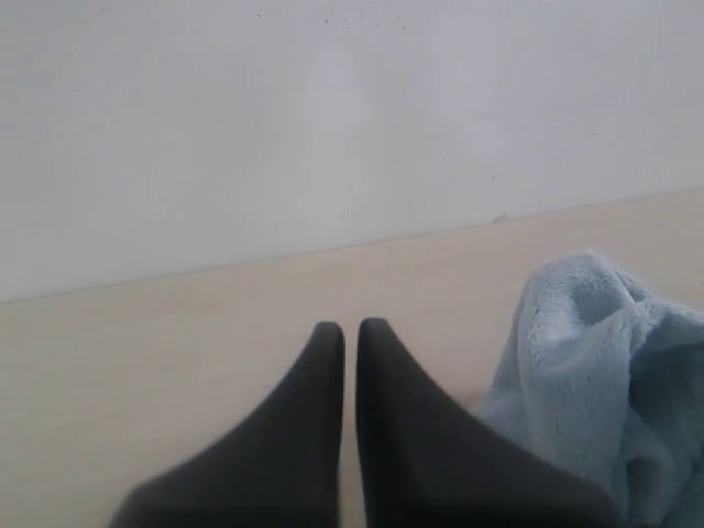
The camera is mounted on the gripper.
Which lies at a shorter distance from the camera: the spot at (265, 328) or the spot at (451, 413)?
the spot at (451, 413)
What's the depth of the spot at (658, 230) in this frame?
688 mm
How big is the depth gap between the spot at (230, 80) and the spot at (201, 473)?
547 mm
Give me the range from the camera to the spot at (459, 331).
514 mm
From the camera, how far is the spot at (91, 64)?
572 mm
